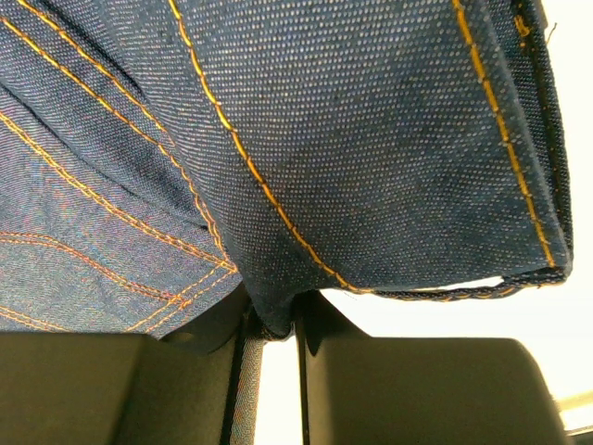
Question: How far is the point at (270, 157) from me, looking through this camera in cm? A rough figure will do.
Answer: 9

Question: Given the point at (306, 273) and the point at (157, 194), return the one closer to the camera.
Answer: point at (306, 273)

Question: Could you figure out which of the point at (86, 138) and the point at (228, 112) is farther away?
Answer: point at (86, 138)

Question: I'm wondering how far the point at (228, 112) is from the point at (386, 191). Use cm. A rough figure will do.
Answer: 5

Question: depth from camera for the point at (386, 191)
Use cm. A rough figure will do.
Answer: 10

